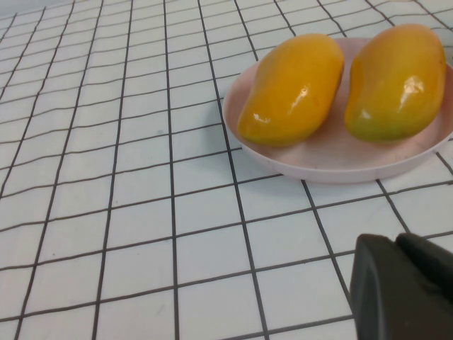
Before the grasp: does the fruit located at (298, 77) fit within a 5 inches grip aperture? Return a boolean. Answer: True
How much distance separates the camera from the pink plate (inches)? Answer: 12.4 inches
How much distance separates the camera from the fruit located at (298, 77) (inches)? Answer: 11.9 inches
